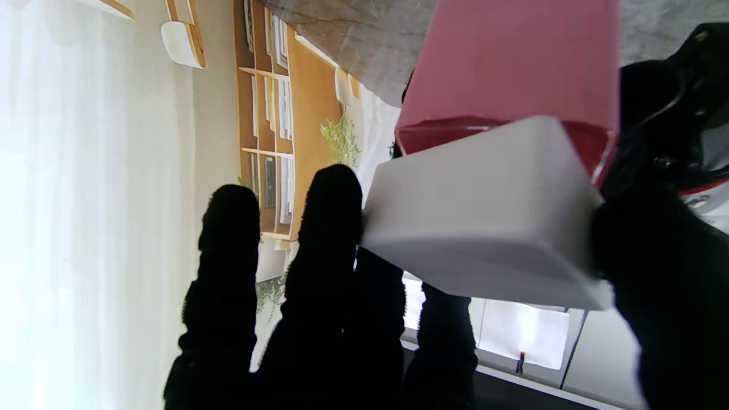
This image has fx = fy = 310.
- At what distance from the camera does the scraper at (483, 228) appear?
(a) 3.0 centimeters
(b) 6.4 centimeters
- b
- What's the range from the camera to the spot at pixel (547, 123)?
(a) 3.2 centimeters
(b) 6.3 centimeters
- b
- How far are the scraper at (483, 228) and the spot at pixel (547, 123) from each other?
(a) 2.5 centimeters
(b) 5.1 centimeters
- a
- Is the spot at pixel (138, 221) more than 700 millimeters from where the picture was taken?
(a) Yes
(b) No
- b
